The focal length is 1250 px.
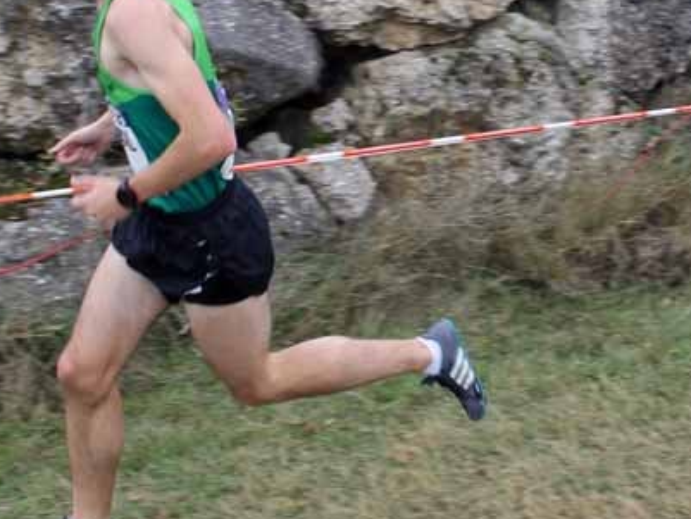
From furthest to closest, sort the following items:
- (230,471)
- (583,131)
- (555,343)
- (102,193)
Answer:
(583,131)
(555,343)
(230,471)
(102,193)

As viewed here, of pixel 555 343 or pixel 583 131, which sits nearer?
pixel 555 343

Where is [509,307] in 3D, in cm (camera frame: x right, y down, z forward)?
(71, 21, 543)

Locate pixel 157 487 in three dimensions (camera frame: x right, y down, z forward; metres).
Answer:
(-0.60, 0.73, 4.29)

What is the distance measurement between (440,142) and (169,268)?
2.40m

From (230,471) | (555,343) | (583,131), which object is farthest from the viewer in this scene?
(583,131)

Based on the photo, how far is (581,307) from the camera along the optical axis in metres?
5.44

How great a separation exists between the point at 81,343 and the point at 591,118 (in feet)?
11.2

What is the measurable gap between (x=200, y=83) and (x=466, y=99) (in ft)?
9.89

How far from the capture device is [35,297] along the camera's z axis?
513 centimetres

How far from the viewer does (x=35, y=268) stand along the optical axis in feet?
17.0

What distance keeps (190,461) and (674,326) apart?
208cm

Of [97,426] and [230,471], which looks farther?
[230,471]

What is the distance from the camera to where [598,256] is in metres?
5.59

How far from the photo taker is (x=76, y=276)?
17.1 feet

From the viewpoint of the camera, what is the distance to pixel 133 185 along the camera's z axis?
315 centimetres

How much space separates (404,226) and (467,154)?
59cm

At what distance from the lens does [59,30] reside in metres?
5.33

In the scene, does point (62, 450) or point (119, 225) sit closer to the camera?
point (119, 225)

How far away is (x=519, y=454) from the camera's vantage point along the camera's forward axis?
4.28m

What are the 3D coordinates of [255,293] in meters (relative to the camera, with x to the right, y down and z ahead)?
(-0.24, 0.09, 3.50)

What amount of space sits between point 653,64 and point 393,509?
11.1ft

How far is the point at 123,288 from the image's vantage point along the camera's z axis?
348cm
